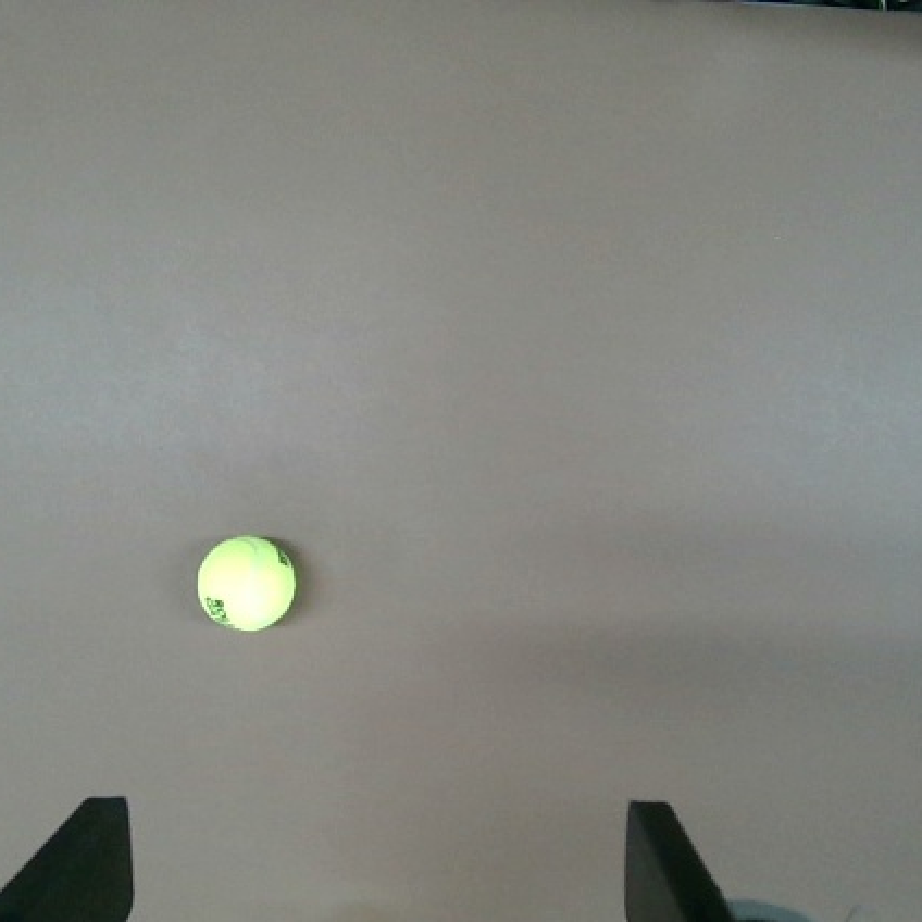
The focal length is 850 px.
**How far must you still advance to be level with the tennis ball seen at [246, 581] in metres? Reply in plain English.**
0.423 metres.

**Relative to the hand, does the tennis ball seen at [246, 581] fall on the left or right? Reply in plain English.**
Left, I think.

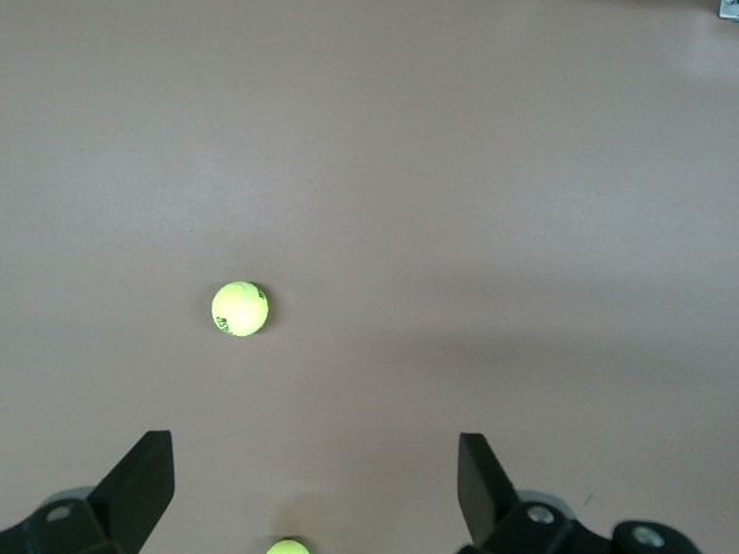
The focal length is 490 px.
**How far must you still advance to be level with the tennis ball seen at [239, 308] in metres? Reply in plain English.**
0.423 metres.

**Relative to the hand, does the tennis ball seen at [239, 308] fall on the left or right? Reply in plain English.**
Left, I think.

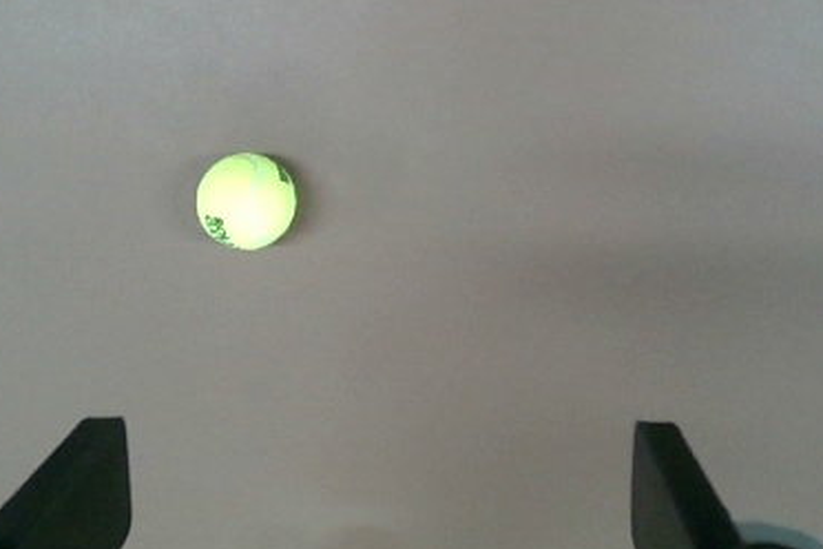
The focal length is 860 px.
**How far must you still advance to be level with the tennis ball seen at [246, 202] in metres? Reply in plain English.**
0.423 metres.

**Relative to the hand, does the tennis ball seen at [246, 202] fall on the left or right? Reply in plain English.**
Left, I think.

